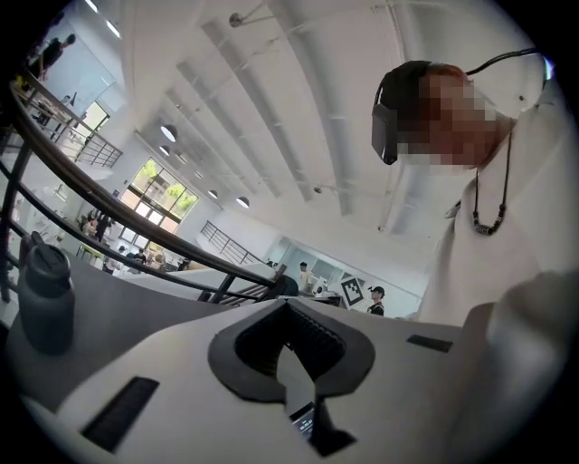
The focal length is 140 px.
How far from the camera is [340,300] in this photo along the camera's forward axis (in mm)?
262

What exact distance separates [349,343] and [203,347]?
0.212 ft

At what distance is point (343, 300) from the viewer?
265 mm

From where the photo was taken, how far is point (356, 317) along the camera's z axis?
2.71 inches

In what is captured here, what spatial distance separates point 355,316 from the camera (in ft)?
0.23

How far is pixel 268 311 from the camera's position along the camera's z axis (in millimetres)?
82

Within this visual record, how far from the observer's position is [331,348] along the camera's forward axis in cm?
5.6

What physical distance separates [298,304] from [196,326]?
0.216 feet

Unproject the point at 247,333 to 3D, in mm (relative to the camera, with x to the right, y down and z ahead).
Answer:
(-22, 54, 61)

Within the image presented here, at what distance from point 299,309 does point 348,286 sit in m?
0.26

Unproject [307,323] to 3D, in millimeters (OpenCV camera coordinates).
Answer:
(11, 57, 74)

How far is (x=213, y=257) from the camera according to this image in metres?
0.72

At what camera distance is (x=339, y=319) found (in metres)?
0.07

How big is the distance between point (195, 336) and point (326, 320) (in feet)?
0.23

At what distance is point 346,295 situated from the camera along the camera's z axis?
277mm

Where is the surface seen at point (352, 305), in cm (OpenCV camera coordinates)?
(13.9, 16.4, 26.5)

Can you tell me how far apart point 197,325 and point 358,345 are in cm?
8.0
